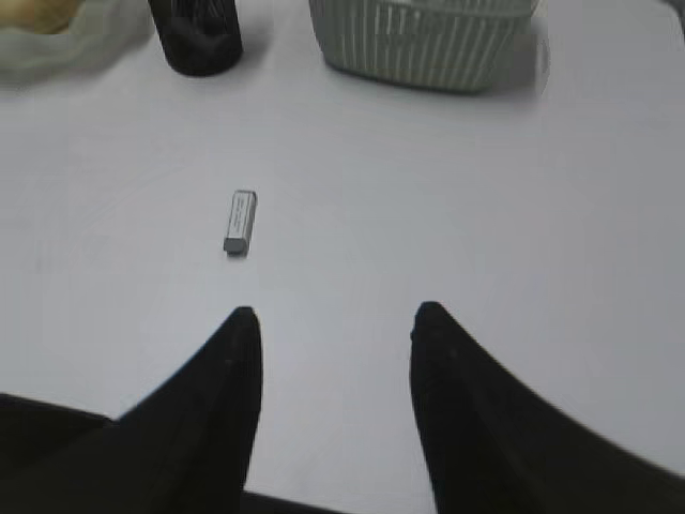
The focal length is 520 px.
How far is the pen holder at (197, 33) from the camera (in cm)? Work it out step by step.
Real span ≈ 7.2 cm
Edge pixels: (160, 38), (241, 38)
Span in the image = 241 - 160 = 81 px
Depth = focal length * real span / span in the image = 520 * 7.2 / 81 = 46.2 cm
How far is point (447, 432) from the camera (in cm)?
9.2
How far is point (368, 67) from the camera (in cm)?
48.2
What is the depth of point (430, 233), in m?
0.402
